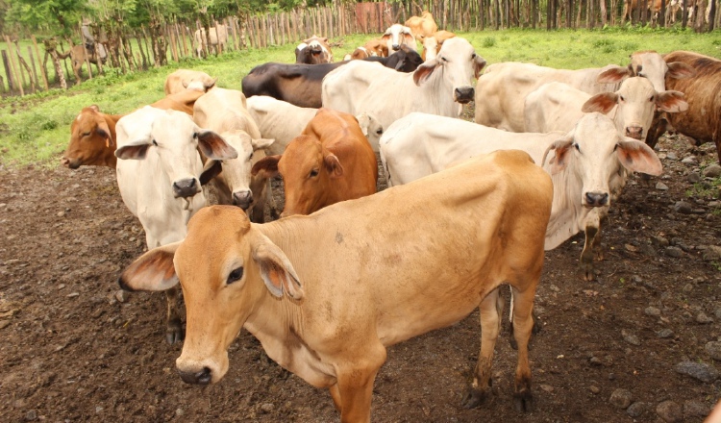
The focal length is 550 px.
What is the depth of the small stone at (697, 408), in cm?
369.1
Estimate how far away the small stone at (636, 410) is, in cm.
377.1
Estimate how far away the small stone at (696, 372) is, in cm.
402.0
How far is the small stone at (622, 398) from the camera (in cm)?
386.3
